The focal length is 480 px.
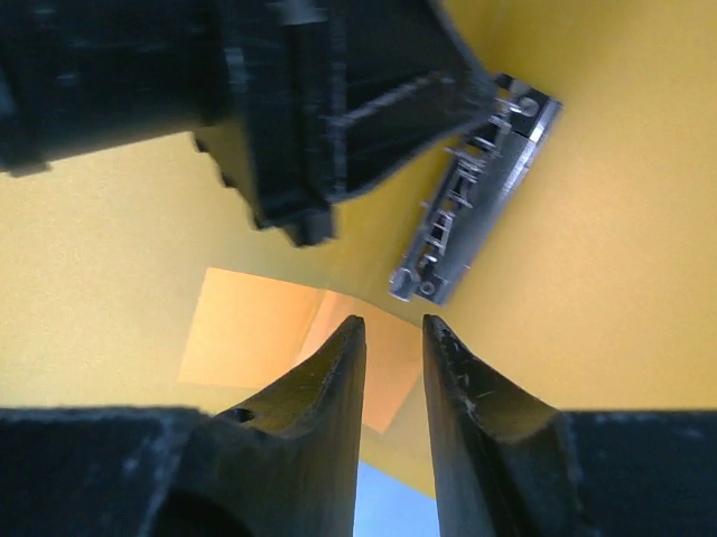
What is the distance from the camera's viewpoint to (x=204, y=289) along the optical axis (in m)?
0.248

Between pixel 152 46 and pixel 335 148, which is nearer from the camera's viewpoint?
pixel 152 46

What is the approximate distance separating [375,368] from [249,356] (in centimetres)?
6.9

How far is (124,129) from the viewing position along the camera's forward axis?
0.092 m

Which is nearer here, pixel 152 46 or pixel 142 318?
pixel 152 46

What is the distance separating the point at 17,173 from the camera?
0.091 m

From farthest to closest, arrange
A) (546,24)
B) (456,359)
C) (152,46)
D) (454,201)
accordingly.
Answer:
(454,201) → (546,24) → (456,359) → (152,46)

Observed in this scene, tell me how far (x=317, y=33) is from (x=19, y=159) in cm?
5.5

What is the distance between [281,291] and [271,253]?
0.020 metres

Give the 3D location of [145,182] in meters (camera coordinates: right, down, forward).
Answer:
(-0.098, -0.039, 0.229)

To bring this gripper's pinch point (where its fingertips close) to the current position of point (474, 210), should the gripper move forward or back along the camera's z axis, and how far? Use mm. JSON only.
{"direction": "forward", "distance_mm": 43}

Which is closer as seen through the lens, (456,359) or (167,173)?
(456,359)

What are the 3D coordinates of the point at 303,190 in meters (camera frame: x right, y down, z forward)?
(-0.012, -0.017, 0.104)

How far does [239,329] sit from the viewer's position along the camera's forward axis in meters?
0.254

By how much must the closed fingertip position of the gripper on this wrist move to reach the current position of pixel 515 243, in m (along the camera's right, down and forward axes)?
(0.054, -0.028, 0.047)

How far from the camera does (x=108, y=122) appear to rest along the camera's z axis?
0.088m

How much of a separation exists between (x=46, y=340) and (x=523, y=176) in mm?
282

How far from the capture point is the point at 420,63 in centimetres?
13.0

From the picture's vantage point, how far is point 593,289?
7.67 inches

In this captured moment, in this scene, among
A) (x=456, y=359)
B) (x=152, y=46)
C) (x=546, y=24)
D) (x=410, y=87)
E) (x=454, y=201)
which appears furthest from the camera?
(x=454, y=201)

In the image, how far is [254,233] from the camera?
0.226 metres

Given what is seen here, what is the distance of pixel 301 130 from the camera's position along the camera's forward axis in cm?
9.3

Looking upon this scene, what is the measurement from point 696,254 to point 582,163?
5.9cm

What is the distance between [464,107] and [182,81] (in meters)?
0.093

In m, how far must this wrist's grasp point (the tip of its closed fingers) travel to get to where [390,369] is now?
0.097

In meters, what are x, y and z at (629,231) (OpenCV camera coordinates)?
(0.106, -0.015, 0.181)

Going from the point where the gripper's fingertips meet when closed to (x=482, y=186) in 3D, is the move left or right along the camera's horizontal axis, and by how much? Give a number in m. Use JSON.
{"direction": "right", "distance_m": 0.038}
